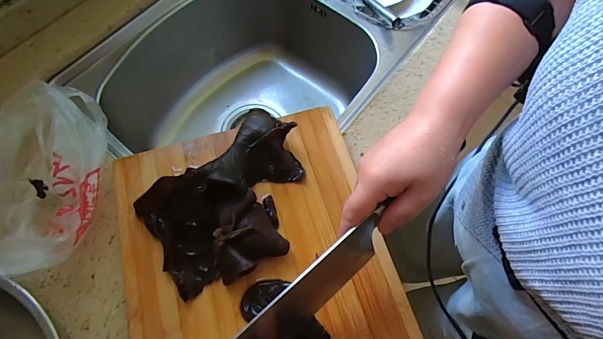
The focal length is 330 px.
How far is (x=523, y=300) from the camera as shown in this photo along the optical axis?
0.296m

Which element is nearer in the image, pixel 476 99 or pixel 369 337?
pixel 476 99

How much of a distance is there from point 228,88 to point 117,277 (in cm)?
47.8

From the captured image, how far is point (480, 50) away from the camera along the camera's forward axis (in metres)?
0.278

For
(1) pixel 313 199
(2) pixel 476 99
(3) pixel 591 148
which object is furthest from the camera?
(1) pixel 313 199

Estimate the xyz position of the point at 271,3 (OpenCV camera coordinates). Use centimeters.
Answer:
(-6.0, -32.8, 65.2)

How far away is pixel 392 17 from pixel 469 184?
321 mm

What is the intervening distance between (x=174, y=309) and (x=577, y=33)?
40.7 centimetres

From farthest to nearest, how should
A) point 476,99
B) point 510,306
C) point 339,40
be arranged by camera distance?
1. point 339,40
2. point 510,306
3. point 476,99

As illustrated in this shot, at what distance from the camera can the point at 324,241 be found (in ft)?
1.254

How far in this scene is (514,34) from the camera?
0.280 metres

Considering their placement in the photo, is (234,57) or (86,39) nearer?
(86,39)

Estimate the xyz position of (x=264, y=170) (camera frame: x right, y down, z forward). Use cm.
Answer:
(-4.5, 0.1, 40.4)

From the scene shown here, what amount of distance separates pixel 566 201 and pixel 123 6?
632mm

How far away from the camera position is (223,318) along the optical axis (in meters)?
0.347

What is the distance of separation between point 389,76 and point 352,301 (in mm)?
329

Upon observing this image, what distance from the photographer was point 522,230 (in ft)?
0.786

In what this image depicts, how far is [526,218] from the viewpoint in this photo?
0.781 ft

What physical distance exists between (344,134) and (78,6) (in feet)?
1.524

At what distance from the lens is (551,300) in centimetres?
22.1

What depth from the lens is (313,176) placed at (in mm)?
411

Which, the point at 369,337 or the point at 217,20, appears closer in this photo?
the point at 369,337

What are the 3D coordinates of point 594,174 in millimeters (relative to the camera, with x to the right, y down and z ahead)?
(159, 2, 180)
